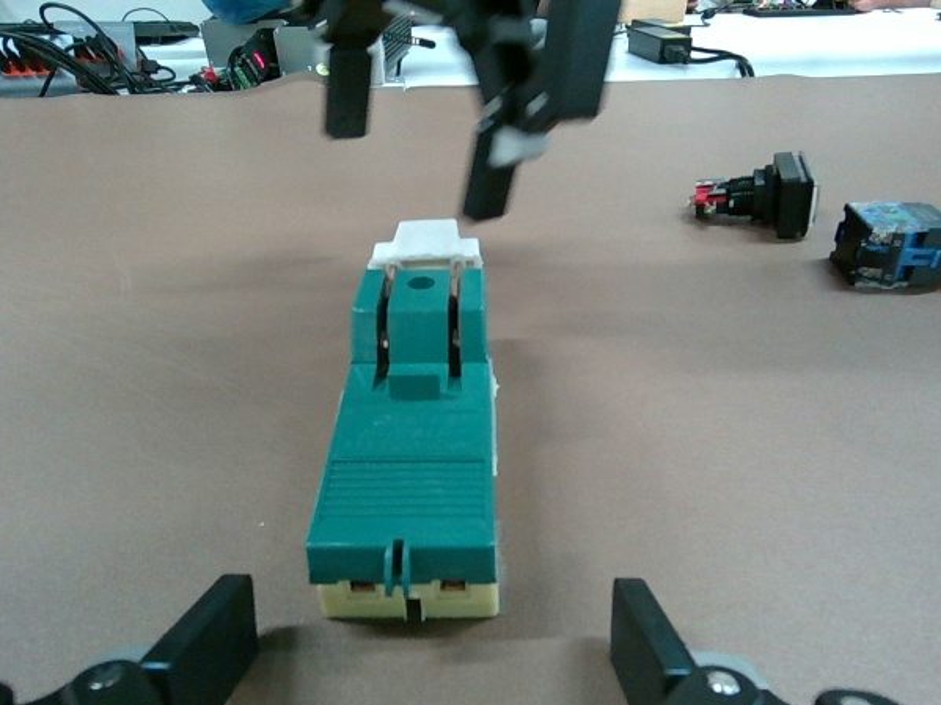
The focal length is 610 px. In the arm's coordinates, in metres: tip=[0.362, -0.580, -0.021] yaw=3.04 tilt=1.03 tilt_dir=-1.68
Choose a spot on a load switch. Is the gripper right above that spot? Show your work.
Load switch: at (409, 456)
Where the gripper would land: (431, 613)
Error right in the image ≈ -0.004 m
Error up in the image ≈ 0.019 m
Image right, in the arm's axes = (cos(yaw), sin(yaw)) = (cos(3.04), sin(3.04)) = (-0.995, 0.101)
Image up, in the arm's axes = (-sin(yaw), cos(yaw)) = (-0.101, -0.995)
Move = error right * image right + error up * image up = -0.004 * (-0.995, 0.101) + 0.019 * (-0.101, -0.995) = (0.002, -0.019) m
Target = tip + move = (0.362, -0.580) + (0.002, -0.019) = (0.364, -0.599) m
Distance to move = sqrt(0.002^2 + (-0.019)^2) = 0.019 m
Lined up (within 0.02 m)? 0.019 < 0.02, so yes
